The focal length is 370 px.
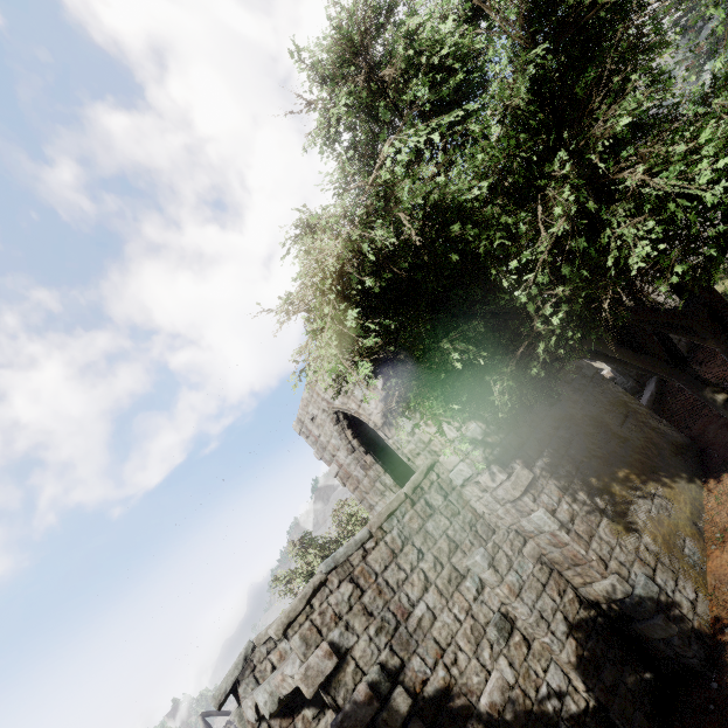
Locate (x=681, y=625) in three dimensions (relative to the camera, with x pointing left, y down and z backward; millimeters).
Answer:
(-5874, 4840, -6961)

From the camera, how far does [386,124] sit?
19.7ft

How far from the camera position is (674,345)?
6801mm

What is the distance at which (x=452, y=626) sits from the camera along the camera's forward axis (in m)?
7.05

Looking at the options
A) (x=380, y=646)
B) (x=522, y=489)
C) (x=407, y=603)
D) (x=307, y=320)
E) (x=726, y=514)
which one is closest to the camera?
(x=307, y=320)

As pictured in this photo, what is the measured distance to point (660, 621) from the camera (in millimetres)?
6789

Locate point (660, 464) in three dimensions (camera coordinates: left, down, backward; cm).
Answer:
(-757, 257, -959)

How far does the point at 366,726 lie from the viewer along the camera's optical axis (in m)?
5.74

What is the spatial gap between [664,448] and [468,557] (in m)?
6.44

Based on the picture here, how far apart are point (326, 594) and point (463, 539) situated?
3203mm

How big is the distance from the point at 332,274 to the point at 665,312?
5073mm

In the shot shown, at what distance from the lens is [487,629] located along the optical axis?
23.5ft

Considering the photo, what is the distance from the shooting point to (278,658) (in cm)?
853

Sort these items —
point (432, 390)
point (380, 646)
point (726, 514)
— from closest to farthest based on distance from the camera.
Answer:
point (432, 390) → point (380, 646) → point (726, 514)

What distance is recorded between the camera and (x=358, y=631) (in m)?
6.58

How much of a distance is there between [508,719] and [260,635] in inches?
213

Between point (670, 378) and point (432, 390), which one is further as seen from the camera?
point (670, 378)

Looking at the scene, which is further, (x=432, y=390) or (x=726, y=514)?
(x=726, y=514)

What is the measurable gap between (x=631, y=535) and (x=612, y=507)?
1.96 feet

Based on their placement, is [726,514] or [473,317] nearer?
[473,317]

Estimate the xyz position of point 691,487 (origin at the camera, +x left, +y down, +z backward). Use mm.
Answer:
(-8129, 3081, -9355)

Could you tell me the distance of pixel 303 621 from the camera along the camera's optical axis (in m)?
6.46

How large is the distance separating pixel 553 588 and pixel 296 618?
17.0ft
